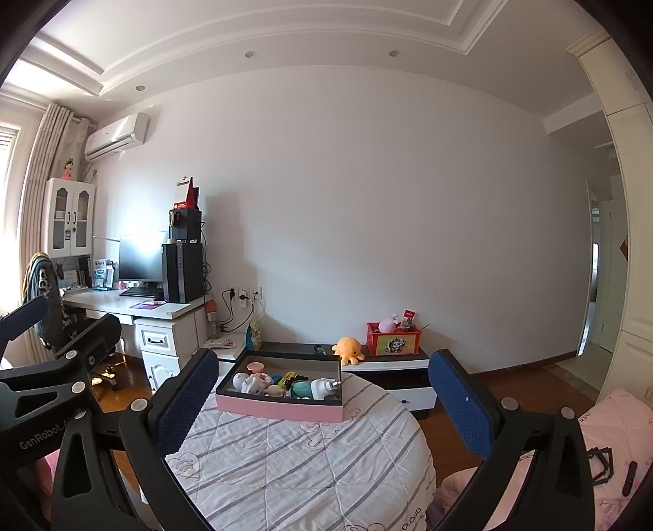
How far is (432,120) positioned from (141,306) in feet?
8.148

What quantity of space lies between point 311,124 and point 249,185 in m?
0.642

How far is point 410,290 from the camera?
1705mm

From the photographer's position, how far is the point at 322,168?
64.24 inches

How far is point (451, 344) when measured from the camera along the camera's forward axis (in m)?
1.744

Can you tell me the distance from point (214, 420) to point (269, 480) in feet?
0.667

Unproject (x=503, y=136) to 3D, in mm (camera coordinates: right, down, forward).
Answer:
(1645, -1303, 1559)

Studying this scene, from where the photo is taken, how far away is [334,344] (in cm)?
167.1

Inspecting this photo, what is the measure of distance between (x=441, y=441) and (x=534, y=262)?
68.00 inches

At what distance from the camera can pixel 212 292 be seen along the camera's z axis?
171.0cm

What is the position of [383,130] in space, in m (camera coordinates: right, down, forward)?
(0.457, -1.113, 1.596)

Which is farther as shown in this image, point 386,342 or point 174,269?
point 386,342

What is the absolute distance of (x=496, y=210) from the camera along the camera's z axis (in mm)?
1638

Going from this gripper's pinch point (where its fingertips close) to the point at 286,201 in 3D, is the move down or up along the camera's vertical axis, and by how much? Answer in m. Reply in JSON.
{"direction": "up", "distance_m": 0.573}

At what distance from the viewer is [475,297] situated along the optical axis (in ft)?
5.597

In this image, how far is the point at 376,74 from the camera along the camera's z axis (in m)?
1.533

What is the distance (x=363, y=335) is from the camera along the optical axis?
173.5 cm

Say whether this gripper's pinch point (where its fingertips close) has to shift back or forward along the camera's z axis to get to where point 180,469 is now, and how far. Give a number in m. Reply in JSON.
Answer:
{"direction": "forward", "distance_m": 0.156}

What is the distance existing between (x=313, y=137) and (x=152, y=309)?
1563mm

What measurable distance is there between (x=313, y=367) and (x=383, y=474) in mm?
419

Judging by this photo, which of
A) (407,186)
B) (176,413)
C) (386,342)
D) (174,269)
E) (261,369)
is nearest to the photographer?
(176,413)

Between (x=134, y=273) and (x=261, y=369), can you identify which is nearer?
(x=261, y=369)

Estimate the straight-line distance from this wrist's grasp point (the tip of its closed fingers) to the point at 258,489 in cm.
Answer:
34.4

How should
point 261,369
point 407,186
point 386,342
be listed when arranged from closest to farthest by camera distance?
point 261,369, point 386,342, point 407,186

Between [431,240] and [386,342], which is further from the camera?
[431,240]

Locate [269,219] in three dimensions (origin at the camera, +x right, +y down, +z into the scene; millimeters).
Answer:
(-361, -411, 1665)

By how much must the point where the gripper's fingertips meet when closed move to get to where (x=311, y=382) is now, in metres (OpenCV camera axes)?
(-0.027, 0.222, 0.467)
